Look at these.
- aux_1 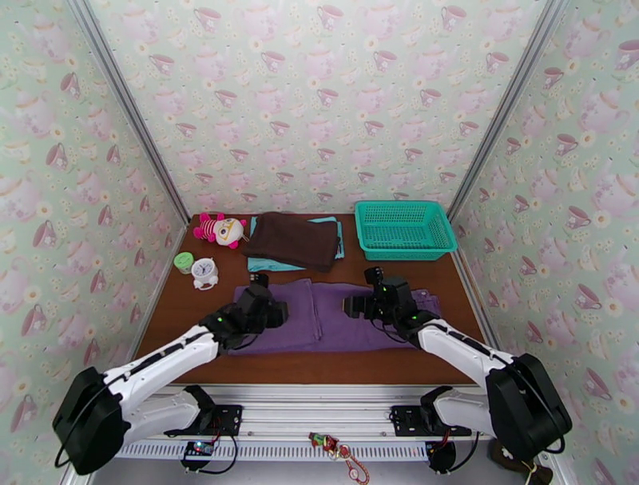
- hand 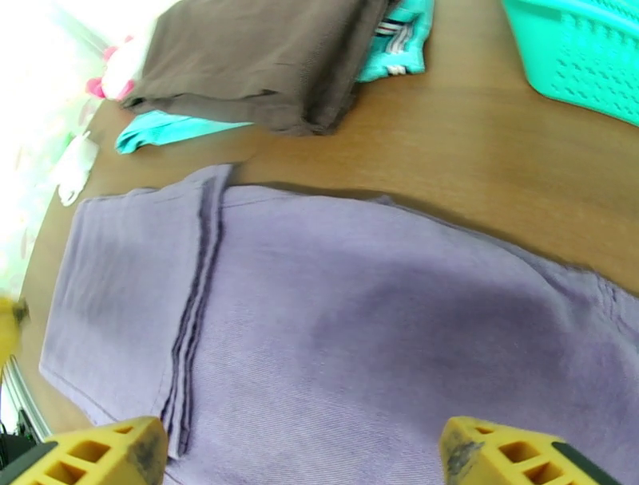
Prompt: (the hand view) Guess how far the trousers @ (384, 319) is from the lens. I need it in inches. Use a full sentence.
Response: Relative to the camera, the trousers @ (384, 319) sit at a depth of 7.0 inches.

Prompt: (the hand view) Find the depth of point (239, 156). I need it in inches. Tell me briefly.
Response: Point (239, 156) has a depth from the camera of 10.5 inches.

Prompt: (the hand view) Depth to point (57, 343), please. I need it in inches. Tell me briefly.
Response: Judging by eye, point (57, 343) is 12.6 inches from the camera.

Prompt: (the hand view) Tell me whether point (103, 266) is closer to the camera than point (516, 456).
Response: Nope.

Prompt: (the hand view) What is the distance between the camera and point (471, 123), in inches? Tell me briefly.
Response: Point (471, 123) has a depth from the camera of 7.5 inches.

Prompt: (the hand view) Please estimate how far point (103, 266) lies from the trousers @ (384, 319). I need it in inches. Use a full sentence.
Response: The segment joining point (103, 266) and the trousers @ (384, 319) has a length of 11.7 inches.

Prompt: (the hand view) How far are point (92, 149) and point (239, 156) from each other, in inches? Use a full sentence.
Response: Measured point to point, point (92, 149) and point (239, 156) are 13.5 inches apart.

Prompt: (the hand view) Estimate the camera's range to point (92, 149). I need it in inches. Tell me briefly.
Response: The picture puts point (92, 149) at a depth of 16.6 inches.

